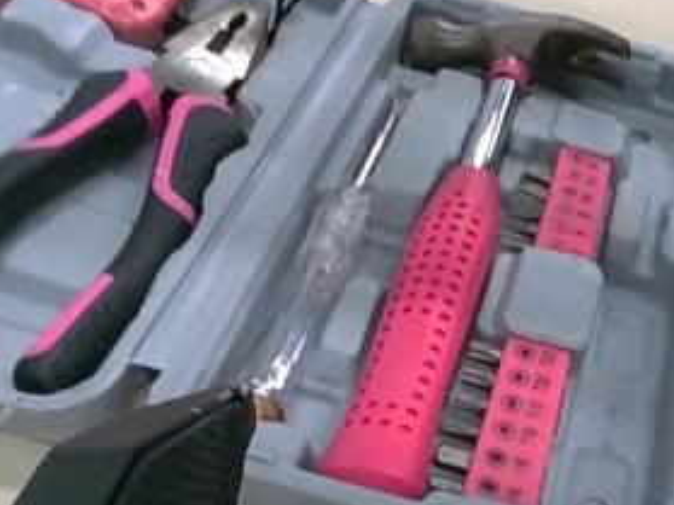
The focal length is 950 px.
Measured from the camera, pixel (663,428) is 8.4 in away.
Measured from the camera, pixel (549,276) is 9.3 in away.
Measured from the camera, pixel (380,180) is 10.5 in away.
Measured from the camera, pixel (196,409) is 3.6 in away.
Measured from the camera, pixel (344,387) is 8.7 in away.
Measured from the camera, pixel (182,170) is 10.2 in away.
